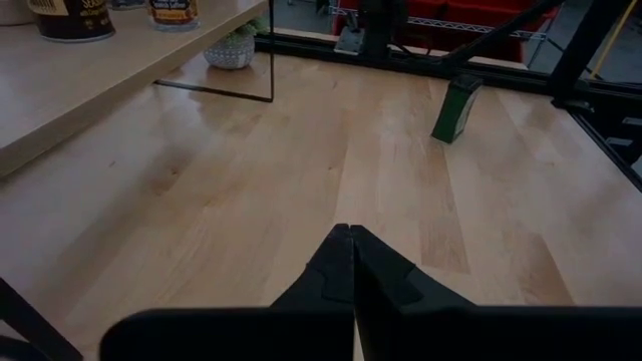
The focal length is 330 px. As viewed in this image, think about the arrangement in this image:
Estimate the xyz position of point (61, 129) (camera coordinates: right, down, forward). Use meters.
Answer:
(-0.134, -0.027, 0.164)

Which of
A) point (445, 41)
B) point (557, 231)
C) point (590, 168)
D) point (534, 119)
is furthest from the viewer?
point (445, 41)

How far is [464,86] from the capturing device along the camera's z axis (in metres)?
0.41

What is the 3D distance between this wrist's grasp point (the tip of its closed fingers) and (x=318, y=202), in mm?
236

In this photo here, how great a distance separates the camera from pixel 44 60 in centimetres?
20.9

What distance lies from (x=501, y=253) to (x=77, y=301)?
1.191 ft

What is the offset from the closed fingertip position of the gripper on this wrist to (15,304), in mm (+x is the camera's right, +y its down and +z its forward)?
(-161, 40, 48)

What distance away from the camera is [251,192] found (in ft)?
1.14

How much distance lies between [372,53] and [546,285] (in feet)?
1.69

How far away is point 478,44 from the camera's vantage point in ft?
1.97

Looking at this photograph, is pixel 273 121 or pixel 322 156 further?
pixel 273 121

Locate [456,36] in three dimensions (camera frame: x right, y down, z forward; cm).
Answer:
(76.4, -84.0, 184.2)

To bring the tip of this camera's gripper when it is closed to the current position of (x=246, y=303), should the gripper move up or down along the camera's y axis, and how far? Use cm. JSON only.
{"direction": "down", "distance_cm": 7.4}

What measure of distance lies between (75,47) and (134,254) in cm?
16.5

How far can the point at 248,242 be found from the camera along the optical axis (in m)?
0.30

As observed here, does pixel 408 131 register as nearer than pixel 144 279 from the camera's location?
No

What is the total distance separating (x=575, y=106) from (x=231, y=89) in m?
0.62

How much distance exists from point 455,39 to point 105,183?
1993 millimetres

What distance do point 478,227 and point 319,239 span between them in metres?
0.17

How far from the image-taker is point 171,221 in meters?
0.31

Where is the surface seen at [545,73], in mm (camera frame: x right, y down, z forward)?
(457, -226, 662)

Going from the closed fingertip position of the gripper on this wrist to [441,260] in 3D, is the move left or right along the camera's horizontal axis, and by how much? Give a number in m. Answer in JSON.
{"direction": "right", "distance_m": 0.100}

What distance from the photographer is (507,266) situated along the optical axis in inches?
11.85

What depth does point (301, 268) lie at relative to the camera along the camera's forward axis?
0.918ft

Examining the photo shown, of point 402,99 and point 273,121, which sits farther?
point 402,99

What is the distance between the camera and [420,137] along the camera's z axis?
18.26 inches

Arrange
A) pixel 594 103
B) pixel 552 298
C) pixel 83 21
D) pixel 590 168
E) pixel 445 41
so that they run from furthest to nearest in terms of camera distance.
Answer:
pixel 445 41 → pixel 594 103 → pixel 590 168 → pixel 552 298 → pixel 83 21
